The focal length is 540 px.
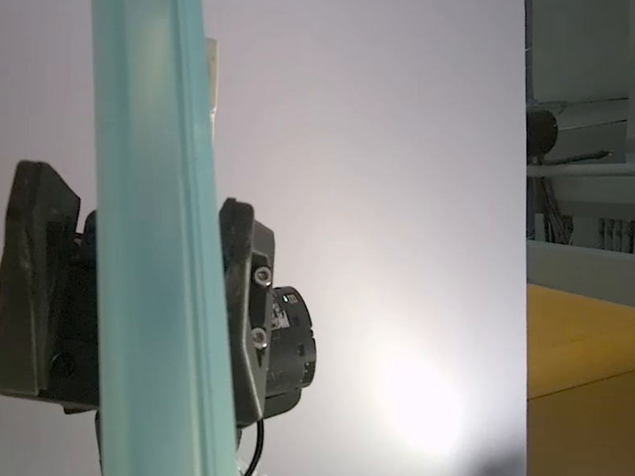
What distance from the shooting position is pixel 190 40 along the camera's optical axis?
101mm

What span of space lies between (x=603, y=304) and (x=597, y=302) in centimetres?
1.7

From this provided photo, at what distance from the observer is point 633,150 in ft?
6.478

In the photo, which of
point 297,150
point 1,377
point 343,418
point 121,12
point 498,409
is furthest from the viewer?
point 498,409

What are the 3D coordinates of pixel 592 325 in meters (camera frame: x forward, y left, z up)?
(1.662, -0.720, -0.232)

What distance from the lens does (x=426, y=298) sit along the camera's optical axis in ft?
2.617

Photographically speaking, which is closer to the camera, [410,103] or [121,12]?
[121,12]

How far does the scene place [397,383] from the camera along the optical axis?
0.795 m

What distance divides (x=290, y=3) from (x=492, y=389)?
22.72 inches

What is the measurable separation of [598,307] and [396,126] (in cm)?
135.1

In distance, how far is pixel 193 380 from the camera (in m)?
0.084

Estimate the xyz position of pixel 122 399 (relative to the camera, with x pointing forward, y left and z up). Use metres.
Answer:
(0.081, 0.031, -0.024)

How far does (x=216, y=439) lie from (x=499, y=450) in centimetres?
88.4

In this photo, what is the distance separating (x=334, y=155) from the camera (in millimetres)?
724

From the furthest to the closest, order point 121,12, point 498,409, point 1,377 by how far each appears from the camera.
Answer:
point 498,409 > point 1,377 > point 121,12

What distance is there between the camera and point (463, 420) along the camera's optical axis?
2.772ft

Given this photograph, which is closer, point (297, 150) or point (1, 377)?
point (1, 377)

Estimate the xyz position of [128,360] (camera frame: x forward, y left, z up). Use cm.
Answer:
(8.3, 3.1, -1.9)

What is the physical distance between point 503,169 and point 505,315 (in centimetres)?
19.4

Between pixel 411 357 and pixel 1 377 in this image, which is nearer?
pixel 1 377

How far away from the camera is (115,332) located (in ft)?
0.275

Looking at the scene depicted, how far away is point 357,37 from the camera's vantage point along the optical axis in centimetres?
72.1
